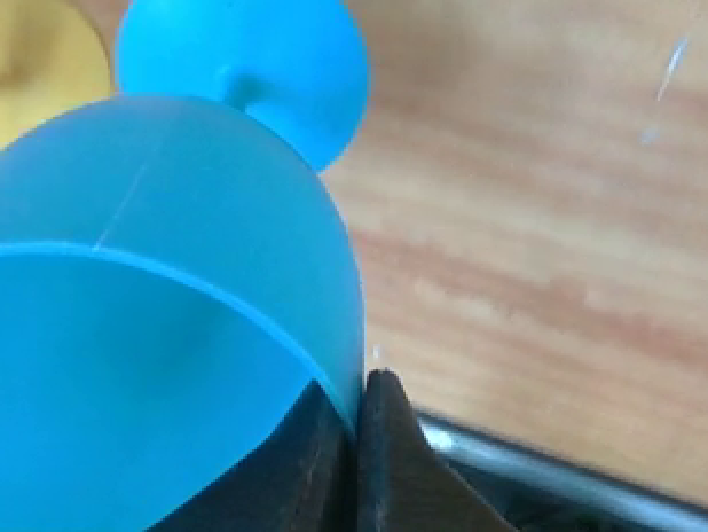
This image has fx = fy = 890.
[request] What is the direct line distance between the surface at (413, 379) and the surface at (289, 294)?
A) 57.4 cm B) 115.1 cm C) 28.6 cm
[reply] C
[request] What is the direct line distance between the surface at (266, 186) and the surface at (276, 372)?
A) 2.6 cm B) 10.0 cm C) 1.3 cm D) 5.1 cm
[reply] D
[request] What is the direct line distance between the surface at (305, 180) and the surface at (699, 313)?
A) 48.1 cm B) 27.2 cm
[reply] B
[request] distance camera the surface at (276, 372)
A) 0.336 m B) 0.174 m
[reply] B
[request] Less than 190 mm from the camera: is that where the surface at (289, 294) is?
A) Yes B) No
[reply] A
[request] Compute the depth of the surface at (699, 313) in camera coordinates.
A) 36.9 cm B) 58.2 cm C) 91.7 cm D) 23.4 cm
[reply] A
